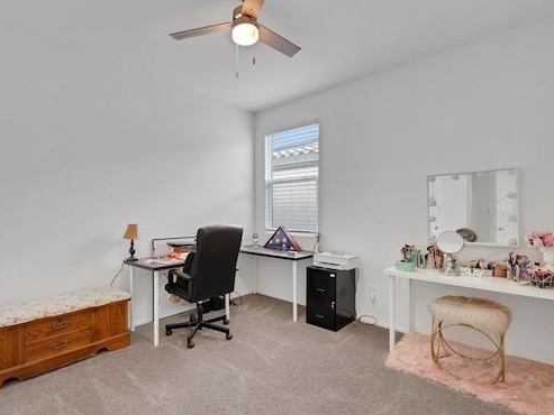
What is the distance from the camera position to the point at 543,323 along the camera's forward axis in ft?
9.00

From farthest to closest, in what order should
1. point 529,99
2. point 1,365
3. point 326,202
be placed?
1. point 326,202
2. point 529,99
3. point 1,365

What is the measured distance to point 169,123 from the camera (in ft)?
12.3

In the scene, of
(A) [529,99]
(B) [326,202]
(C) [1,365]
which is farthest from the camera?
(B) [326,202]

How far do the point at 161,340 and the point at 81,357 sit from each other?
2.35 feet

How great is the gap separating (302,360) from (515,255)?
1.97 m

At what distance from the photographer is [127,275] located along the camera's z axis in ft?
10.8

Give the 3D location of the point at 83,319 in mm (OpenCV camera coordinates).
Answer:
(-1665, 961, 2545)

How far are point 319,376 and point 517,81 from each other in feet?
9.56

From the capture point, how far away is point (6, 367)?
2106 mm

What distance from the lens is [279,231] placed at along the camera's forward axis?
4.37 m

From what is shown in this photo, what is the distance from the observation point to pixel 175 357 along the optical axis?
8.78 ft

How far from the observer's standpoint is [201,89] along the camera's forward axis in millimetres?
3910

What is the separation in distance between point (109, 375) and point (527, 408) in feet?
9.52

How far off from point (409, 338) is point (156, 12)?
3634 millimetres

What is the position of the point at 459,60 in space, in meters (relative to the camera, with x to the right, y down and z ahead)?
(1.66, -1.36, 3.12)

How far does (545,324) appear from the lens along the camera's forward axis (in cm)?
274

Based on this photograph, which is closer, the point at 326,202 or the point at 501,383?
the point at 501,383

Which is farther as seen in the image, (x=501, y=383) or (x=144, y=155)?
(x=144, y=155)

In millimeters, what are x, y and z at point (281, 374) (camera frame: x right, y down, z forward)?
(24, 1316, 2481)

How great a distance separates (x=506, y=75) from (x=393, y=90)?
938mm

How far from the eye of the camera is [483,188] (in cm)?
299

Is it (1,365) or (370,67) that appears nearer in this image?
(1,365)
